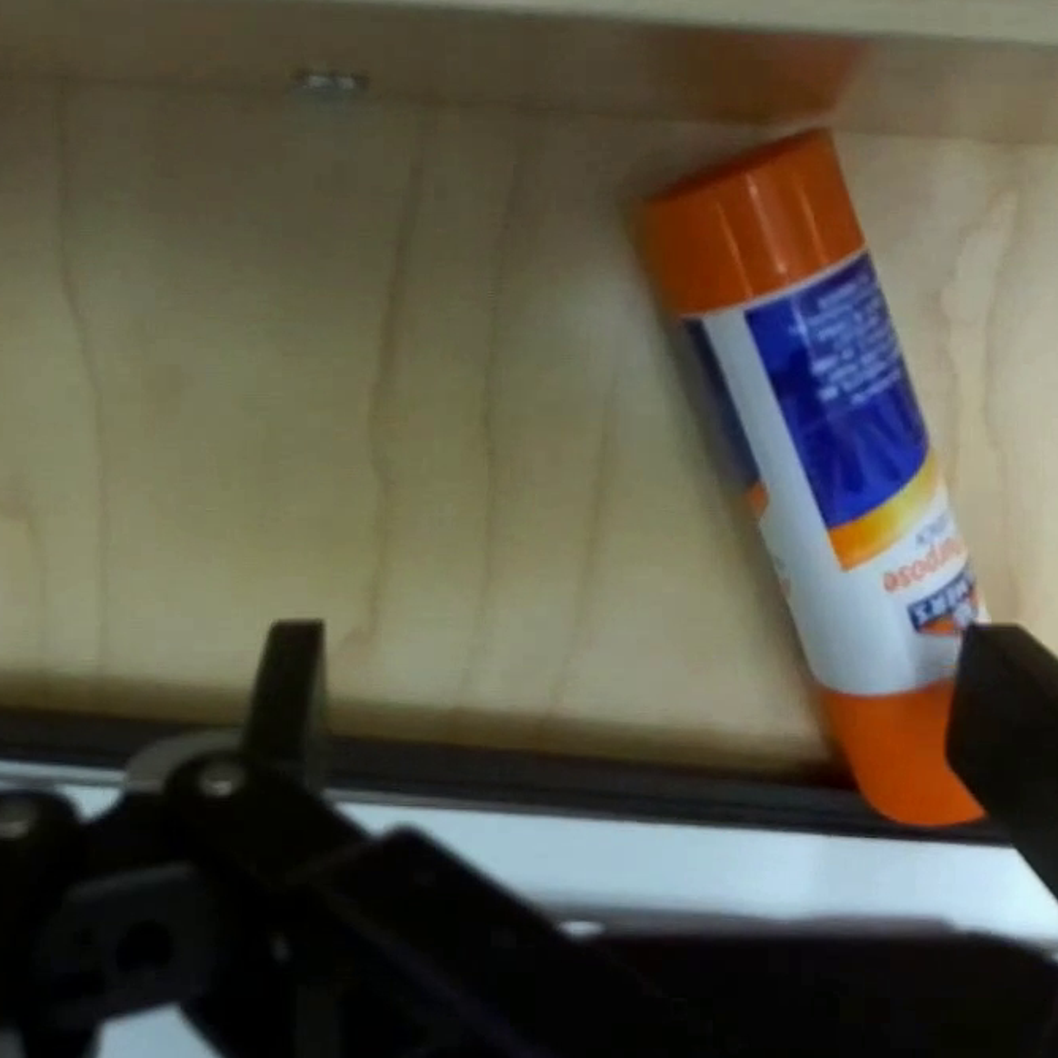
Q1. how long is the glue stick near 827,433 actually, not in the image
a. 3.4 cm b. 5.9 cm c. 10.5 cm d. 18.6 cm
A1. c

